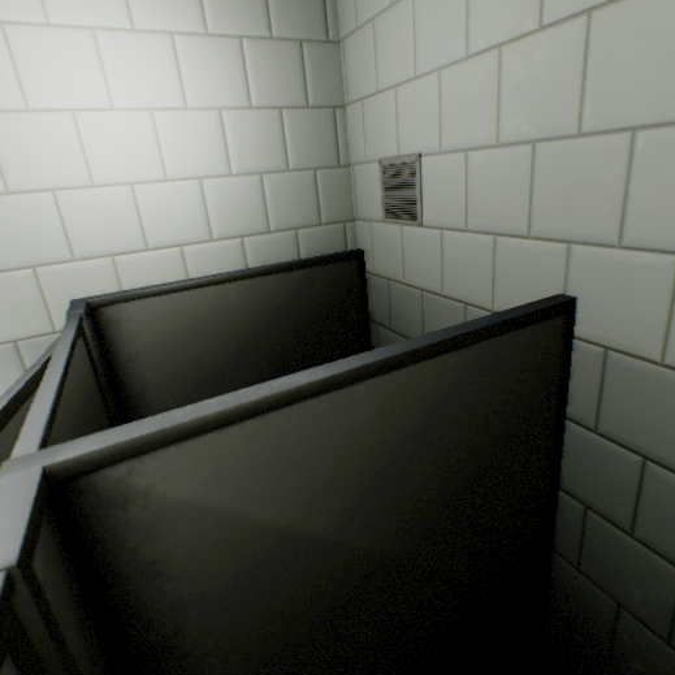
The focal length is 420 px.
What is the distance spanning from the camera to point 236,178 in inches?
67.6

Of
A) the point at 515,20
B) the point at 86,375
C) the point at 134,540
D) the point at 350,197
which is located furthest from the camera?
the point at 350,197

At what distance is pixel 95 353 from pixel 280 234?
2.87 feet

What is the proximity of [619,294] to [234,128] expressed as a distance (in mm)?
1488

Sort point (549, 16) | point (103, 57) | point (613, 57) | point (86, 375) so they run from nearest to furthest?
point (613, 57), point (549, 16), point (86, 375), point (103, 57)

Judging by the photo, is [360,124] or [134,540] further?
[360,124]

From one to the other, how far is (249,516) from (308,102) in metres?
1.65

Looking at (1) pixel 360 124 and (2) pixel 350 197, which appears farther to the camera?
(2) pixel 350 197

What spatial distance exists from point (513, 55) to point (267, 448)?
113 cm

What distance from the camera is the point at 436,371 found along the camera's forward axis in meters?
0.90

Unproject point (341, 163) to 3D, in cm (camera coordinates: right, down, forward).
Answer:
(2, -81, 190)

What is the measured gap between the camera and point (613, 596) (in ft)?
3.93

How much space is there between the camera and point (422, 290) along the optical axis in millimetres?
1655

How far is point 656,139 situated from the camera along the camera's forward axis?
2.63ft

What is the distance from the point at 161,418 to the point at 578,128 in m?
1.08

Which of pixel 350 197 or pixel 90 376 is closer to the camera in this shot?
pixel 90 376

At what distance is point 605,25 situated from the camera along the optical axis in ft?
2.72

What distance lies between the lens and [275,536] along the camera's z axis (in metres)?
0.83

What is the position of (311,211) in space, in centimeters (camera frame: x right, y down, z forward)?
(-12, -58, 190)

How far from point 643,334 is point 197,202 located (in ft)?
5.15

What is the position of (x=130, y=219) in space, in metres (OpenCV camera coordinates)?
(-0.78, -0.45, 1.60)

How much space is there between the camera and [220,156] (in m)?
1.67

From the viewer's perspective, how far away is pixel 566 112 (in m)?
0.95
